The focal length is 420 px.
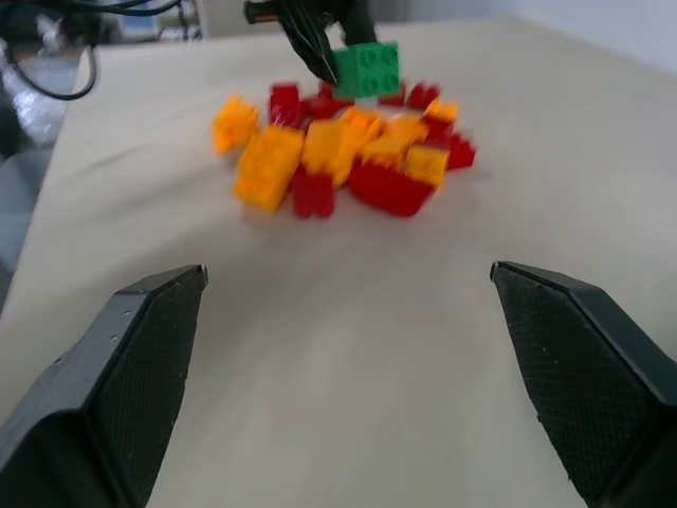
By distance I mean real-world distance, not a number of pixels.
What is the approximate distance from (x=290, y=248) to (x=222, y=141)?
146mm

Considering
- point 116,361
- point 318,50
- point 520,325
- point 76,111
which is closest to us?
point 116,361

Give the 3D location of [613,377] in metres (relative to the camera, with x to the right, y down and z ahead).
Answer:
(0.042, 0.019, 0.063)

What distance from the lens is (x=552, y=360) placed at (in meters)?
0.077

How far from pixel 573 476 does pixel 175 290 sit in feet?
0.263

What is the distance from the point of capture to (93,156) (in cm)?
38.4

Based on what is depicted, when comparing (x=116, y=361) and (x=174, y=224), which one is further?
(x=174, y=224)

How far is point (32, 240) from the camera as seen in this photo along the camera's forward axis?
0.295 m

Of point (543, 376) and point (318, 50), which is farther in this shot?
point (318, 50)

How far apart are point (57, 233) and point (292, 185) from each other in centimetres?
17.5

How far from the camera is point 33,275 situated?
0.888ft

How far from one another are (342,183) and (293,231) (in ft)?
0.185

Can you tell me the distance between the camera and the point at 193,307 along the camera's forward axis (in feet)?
0.307

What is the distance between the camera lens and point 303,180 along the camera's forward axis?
1.023 ft

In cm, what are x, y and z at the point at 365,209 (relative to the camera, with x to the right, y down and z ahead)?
(2.6, -3.4, 33.1)

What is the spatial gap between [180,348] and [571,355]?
73mm

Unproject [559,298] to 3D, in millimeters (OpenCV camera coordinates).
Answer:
(41, 9, 76)

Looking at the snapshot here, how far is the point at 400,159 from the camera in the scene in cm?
34.5

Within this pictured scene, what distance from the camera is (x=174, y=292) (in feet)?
0.272

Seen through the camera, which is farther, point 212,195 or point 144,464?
point 212,195

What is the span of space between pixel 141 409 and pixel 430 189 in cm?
27.7

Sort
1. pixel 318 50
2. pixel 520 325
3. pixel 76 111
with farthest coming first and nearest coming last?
pixel 76 111 > pixel 318 50 > pixel 520 325

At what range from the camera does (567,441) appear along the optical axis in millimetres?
72
